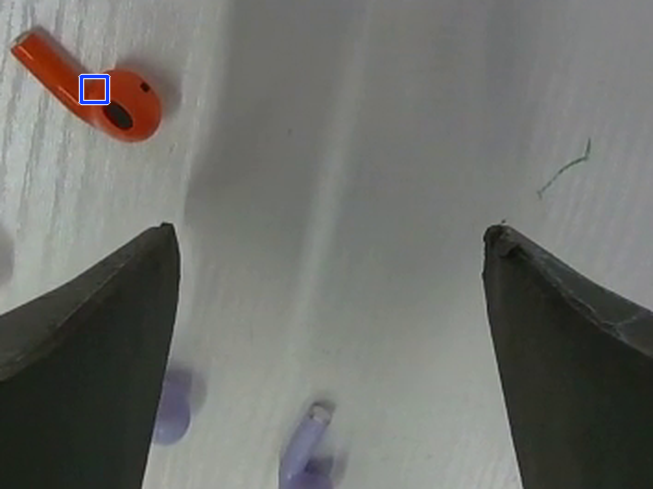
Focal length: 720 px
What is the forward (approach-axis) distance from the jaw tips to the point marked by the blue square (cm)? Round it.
About 2 cm.
